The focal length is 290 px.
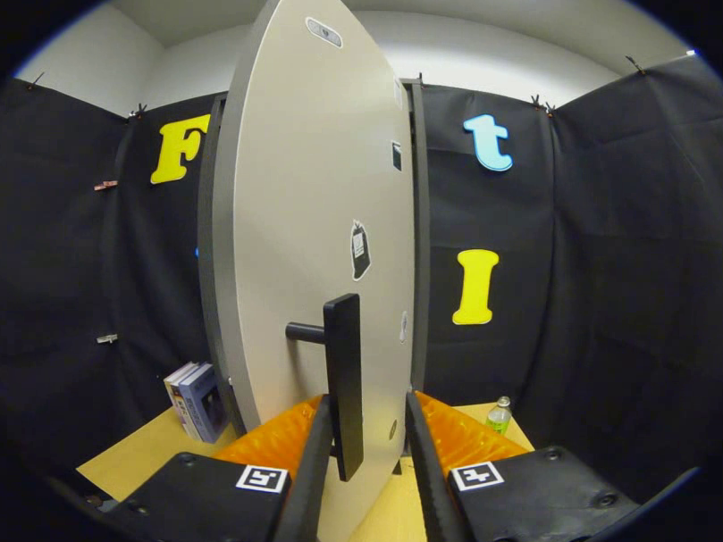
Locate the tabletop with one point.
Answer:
(137,457)

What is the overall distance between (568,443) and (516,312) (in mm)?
664

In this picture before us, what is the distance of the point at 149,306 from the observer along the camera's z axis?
0.870m

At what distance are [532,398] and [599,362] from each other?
0.410 m

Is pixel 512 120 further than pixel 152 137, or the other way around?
pixel 512 120

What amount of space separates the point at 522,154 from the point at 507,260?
19.08 inches

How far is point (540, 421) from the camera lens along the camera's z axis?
89.6 cm

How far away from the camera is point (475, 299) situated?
99.3cm

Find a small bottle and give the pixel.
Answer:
(500,414)

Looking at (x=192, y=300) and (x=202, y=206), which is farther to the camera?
(x=192, y=300)

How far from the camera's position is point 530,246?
96.8cm

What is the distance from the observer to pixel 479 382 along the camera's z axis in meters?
1.034

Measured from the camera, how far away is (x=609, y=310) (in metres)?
0.677

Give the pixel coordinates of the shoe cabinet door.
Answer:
[311,235]

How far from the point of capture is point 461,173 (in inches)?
37.01

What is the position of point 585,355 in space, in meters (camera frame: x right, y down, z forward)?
(0.772, 0.338, 0.753)

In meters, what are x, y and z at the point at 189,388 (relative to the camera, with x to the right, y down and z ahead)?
(-0.406, 0.315, 0.550)

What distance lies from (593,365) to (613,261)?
1.334 feet

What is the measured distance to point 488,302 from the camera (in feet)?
3.262

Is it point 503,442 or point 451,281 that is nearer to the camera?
point 503,442
